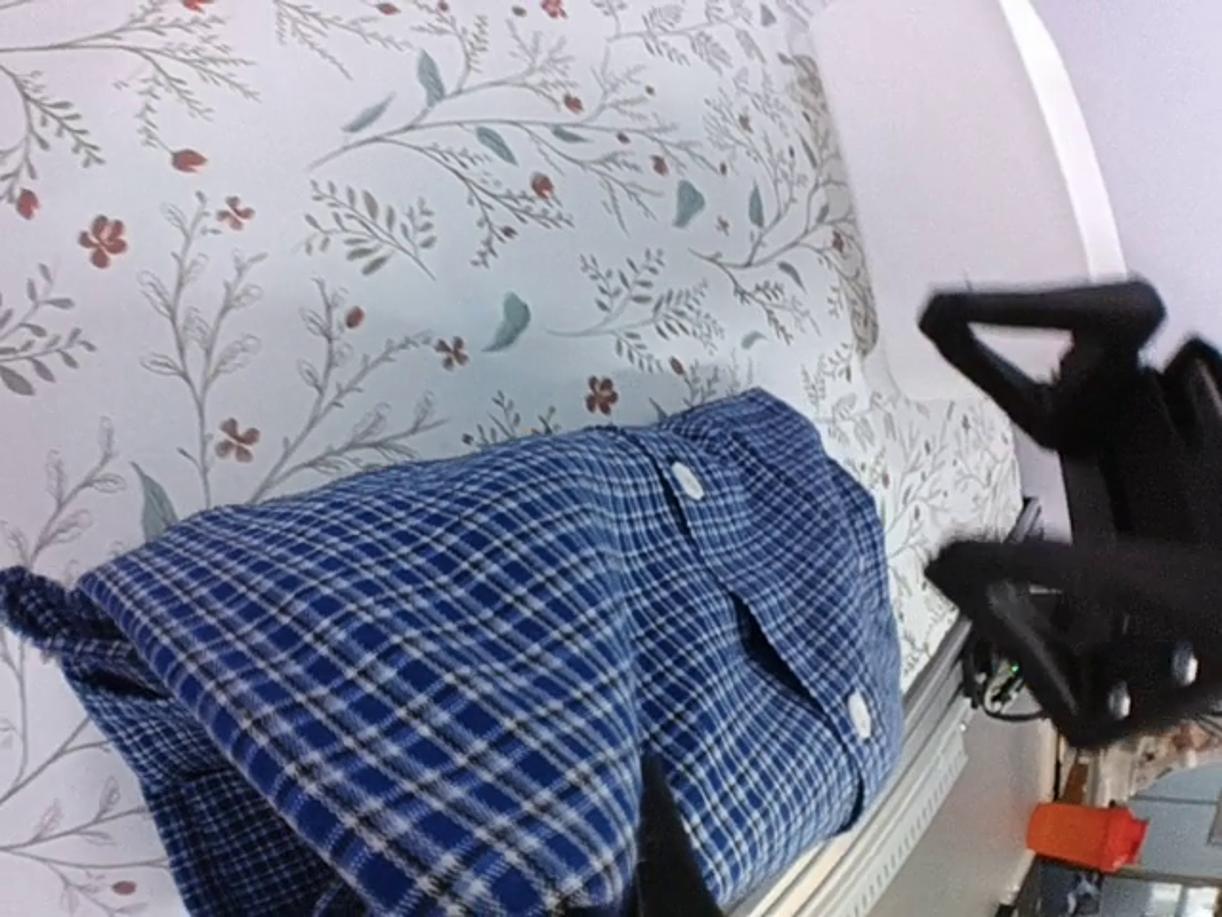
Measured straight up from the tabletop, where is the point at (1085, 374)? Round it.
0.18 m
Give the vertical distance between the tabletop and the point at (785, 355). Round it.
0.00 m
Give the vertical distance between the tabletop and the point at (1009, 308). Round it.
0.16 m
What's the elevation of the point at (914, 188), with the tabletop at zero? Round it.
0.07 m
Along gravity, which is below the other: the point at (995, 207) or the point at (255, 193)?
the point at (255, 193)
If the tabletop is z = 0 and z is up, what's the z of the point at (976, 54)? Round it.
0.14 m
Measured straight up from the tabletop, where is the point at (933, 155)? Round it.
0.09 m
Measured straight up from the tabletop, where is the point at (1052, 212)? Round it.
0.15 m
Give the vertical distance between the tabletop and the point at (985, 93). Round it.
0.13 m
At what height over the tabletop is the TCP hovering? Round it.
0.13 m
